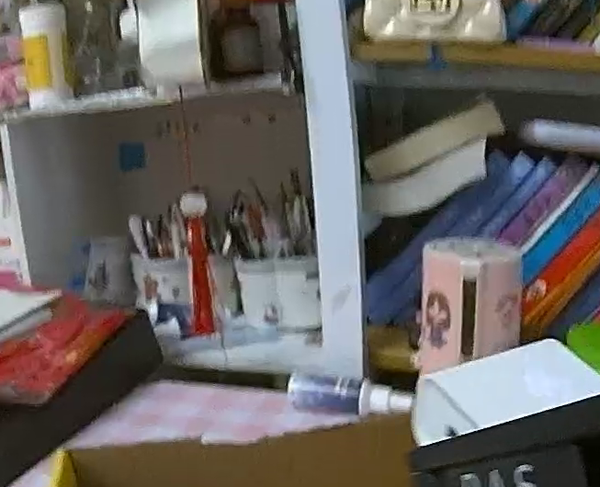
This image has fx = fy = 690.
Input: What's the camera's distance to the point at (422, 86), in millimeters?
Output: 703 mm
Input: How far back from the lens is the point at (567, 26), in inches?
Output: 23.3 in
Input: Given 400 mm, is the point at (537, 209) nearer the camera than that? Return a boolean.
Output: False
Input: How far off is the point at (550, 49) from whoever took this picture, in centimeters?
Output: 55.6 cm
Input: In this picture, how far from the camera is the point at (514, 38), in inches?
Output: 23.3 in
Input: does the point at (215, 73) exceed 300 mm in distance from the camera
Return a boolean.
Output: True
